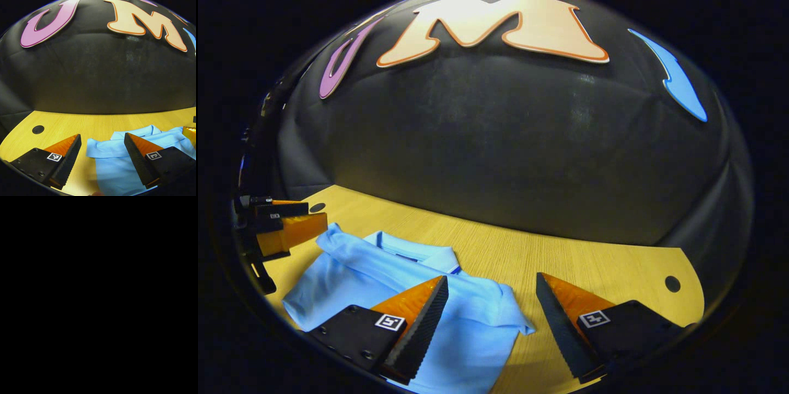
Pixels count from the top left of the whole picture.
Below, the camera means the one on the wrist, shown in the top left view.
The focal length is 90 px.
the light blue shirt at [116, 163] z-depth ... 0.134 m
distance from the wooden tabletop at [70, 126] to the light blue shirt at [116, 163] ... 0.195 m
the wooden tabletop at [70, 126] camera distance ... 0.268 m
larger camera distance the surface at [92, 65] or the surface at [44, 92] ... the surface at [44, 92]
